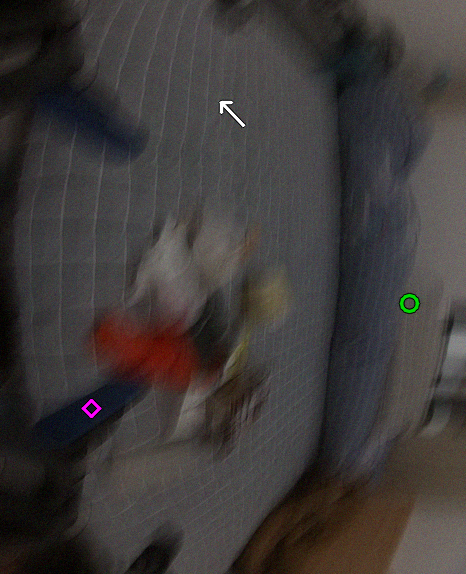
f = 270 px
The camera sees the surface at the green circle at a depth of 0.90m.
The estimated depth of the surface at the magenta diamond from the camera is 0.08m.
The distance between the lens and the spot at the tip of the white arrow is 0.37m.
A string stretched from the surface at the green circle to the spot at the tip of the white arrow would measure 0.98m.
